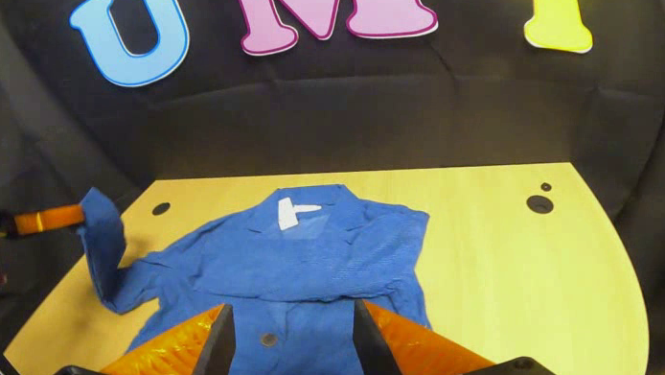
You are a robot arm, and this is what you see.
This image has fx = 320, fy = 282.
Would you say point <99, 11> lies more than 1 m from where the camera is? (Y/N)
N

Would you say the blue button-up shirt at pixel <286, 256> lies more than 0.34 m from where the camera is? (Y/N)
Y

Would you say point <499, 53> lies more than 0.88 m from where the camera is? (Y/N)
N

Would you say point <156, 220> lies more than 0.3 m from where the camera is? (Y/N)
Y

Would you say the yellow wooden table at pixel <515, 284> lies more than 0.61 m from where the camera is? (Y/N)
N

Would you say point <300, 136> lies more than 1 m from where the camera is? (Y/N)
N

Give me the depth of the sleeve at pixel <103, 256>.
About 0.415 m

Check whether the distance from the camera to point <420, 171> exceeds 1 m. (Y/N)
N

